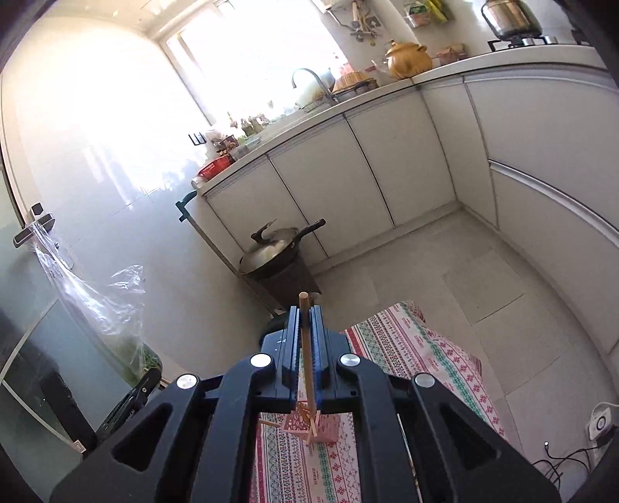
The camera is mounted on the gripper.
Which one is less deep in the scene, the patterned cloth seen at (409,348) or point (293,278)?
The patterned cloth seen at (409,348).
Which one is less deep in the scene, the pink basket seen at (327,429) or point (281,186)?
The pink basket seen at (327,429).
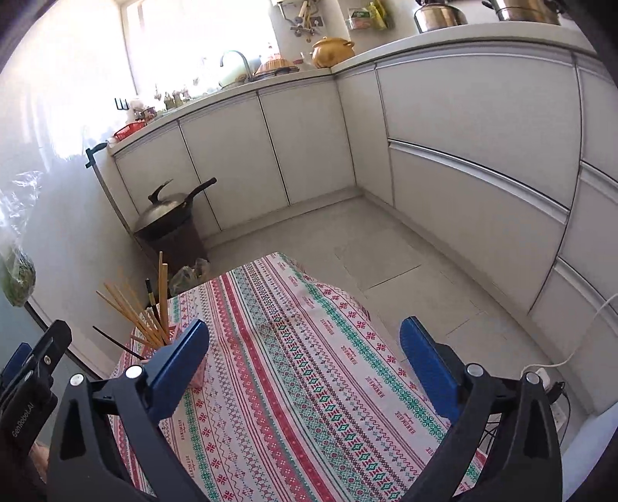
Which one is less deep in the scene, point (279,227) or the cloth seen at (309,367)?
The cloth seen at (309,367).
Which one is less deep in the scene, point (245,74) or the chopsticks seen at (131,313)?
The chopsticks seen at (131,313).
